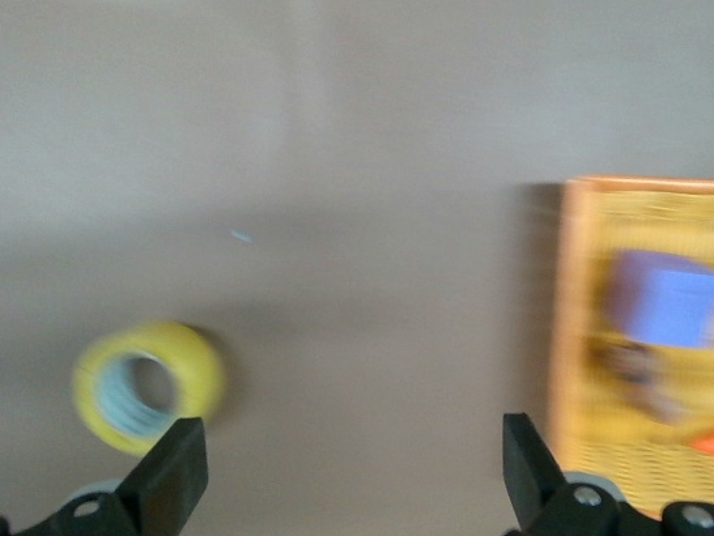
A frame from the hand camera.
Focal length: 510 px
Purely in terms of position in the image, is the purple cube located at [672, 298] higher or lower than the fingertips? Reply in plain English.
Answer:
The purple cube located at [672, 298] is higher in the image.
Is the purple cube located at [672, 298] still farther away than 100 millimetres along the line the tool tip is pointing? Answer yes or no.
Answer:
yes
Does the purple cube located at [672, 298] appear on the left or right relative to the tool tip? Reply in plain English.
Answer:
To bring the tool in line with the purple cube located at [672, 298], nudge it right.
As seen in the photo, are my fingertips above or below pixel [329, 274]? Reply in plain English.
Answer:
The fingertips appear below pixel [329, 274] in the photo.
